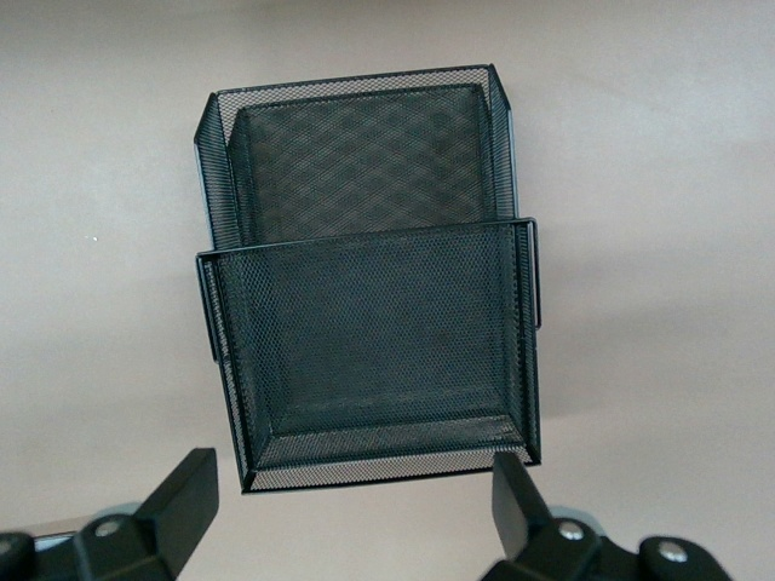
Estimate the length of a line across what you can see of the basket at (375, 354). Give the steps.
Actual span ≈ 25.1 cm
Edge pixels: (222, 373), (534, 340)
Span in the image = √((534 - 222)² + (373 - 340)²) = 314 px
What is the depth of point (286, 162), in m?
0.478
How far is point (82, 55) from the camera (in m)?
0.459
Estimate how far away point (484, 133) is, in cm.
47.0
